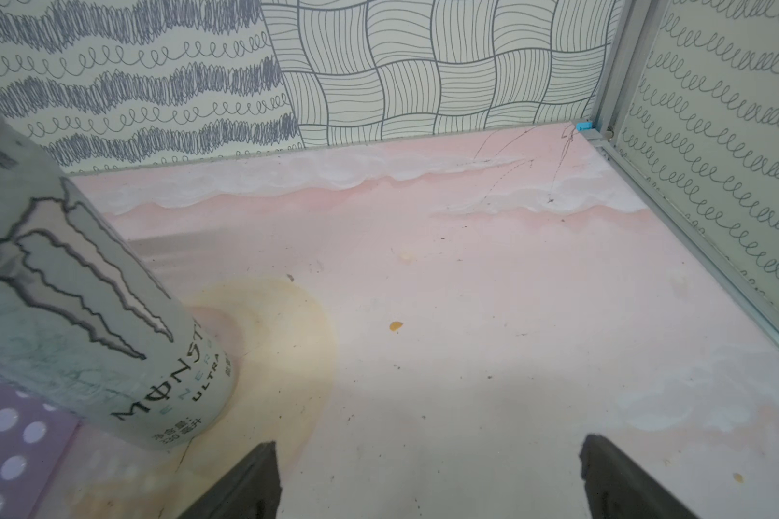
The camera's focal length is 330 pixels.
Question: Work out how far left or right the silver-white can at <79, 329> is from the claw. Measure in centimetres. Answer in JSON. Positive means right.
Answer: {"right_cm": -12.3}

Question: fingertips to the silver-white can at <79, 329>, forward component along the gripper's pointing direction only (centimetres)? Answer in JSON.
Answer: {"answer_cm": 3.0}

Question: gripper cam: up or down to line up with the silver-white can at <79, 329>? Answer in JSON.
Answer: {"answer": "up"}

